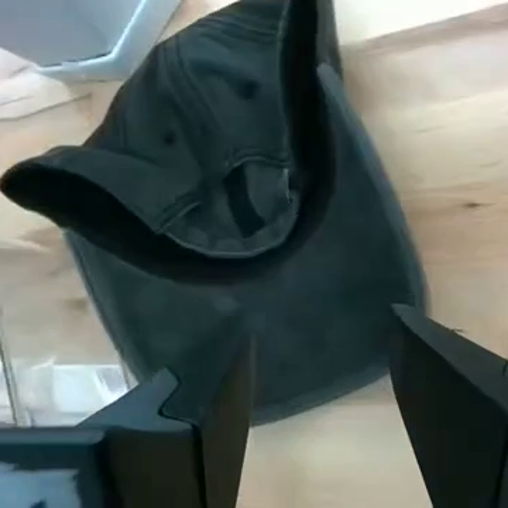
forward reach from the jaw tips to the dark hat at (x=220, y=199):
14.5 centimeters
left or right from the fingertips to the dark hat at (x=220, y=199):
left
